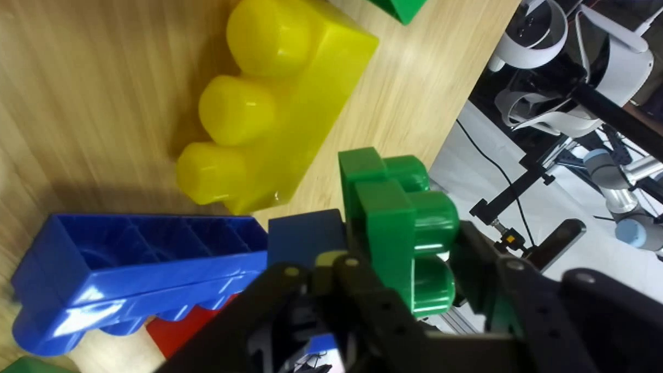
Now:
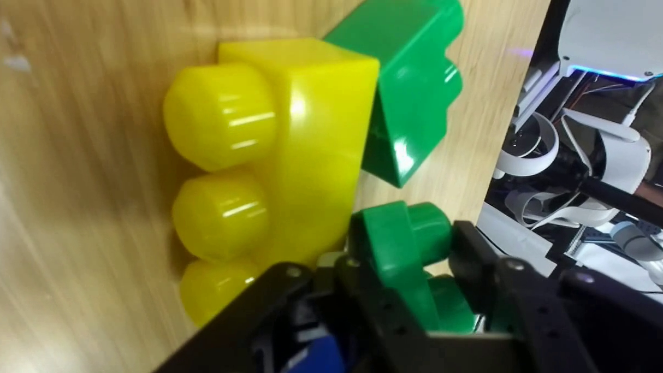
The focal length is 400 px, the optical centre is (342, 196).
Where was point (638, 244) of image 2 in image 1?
[605, 172]
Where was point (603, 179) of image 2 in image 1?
[597, 88]
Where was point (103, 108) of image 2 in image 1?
out of view
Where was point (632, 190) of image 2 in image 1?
[621, 103]
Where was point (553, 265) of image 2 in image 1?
[524, 170]
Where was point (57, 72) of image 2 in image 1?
out of view
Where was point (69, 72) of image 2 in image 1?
out of view
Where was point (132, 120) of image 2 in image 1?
out of view
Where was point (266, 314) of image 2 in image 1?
on the gripper
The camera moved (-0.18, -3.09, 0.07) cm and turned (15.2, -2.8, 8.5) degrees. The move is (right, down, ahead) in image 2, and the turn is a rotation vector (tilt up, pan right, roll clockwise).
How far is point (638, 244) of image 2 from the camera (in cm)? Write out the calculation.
Match in image 1: (605, 172)
Lens distortion: small
Without the rotation = (605, 172) rotated by (-15.2, 2.8, -8.5) degrees = (637, 238)
Shift in y = 238 − 244 = -6 px, too small to triangulate
Estimated depth ≈ 188.6 cm
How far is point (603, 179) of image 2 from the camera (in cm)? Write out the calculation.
Match in image 1: (597, 88)
Lens distortion: small
Without the rotation = (597, 88) rotated by (-15.2, 2.8, -8.5) degrees = (601, 158)
Shift in y = 158 − 179 = -21 px
Pixels from centre = 158 − 196 = -38 px
Depth = (focal length × move down − pixels from centre × move ahead) / shift = (400 × (-3.09) − (-38) × 0.07) / (-21) = (-1236 − (-2.66)) / (-21) = -1233.34 / (-21) = 58.7 cm
